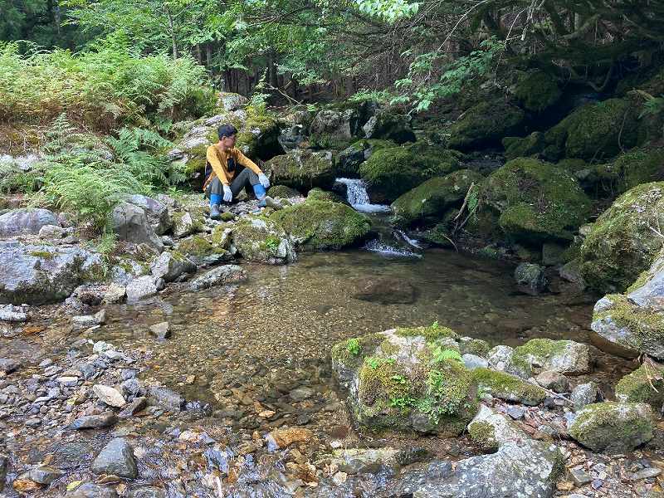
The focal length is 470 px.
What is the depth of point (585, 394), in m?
3.809
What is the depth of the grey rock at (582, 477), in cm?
312.1
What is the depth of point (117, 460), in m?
3.128
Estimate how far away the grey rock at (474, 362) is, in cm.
431.6
